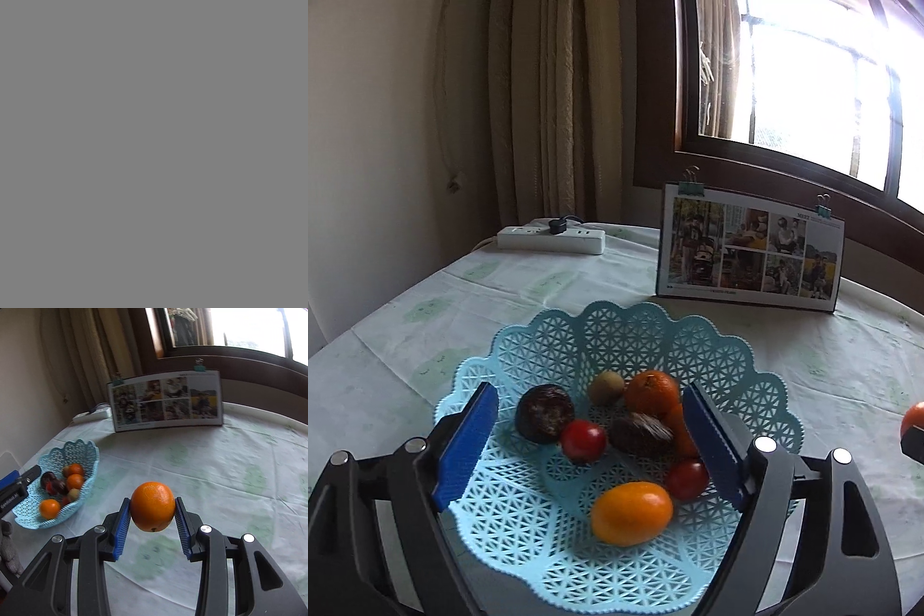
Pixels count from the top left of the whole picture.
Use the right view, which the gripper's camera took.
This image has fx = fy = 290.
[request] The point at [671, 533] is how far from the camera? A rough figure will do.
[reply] That's 5 in.
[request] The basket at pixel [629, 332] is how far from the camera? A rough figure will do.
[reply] That's 9 in.
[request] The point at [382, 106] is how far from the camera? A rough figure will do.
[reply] That's 15 in.
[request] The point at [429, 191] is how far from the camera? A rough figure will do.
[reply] That's 23 in.
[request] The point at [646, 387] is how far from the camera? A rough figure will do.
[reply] That's 8 in.
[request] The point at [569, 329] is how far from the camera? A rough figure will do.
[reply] That's 9 in.
